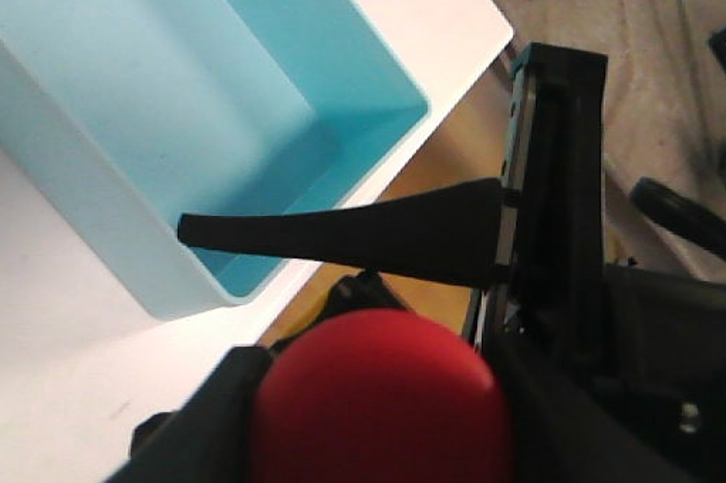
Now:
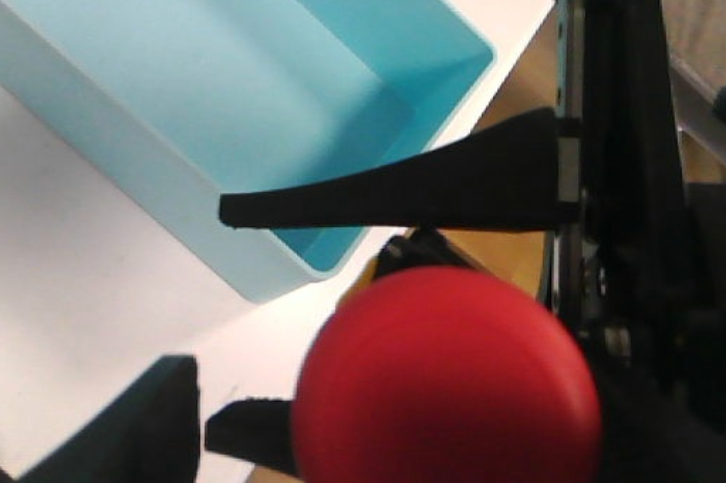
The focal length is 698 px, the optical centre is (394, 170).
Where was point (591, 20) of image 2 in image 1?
[542, 108]
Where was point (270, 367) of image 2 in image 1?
[167, 386]
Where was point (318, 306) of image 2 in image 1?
[227, 330]
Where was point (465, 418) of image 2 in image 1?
moved
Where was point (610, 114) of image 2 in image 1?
[548, 193]
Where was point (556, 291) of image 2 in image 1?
moved
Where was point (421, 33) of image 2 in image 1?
[363, 76]
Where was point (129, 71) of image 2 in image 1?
[64, 67]
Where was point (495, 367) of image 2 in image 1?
moved
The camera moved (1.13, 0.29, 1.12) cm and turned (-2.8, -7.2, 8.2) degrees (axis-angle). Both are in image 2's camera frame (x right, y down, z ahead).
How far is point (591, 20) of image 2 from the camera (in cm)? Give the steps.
In image 1: (542, 108)
Lens distortion: small
Without the rotation = (542, 108) rotated by (2.8, 7.2, -8.2) degrees = (624, 43)
Parallax in x = 624 - 591 = 33 px
Pixels from centre = 624 - 394 = 230 px
Depth = (focal length × move right - pixels from centre × move ahead) / parallax = (698 × 1.13 - 230 × 1.12) / 33 = (788.74 - 257.6) / 33 = 531.14 / 33 = 16.1 cm
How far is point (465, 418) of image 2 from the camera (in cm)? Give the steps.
In image 1: it moved, so can't triangulate
Depth by eye ≈ 8.9 cm
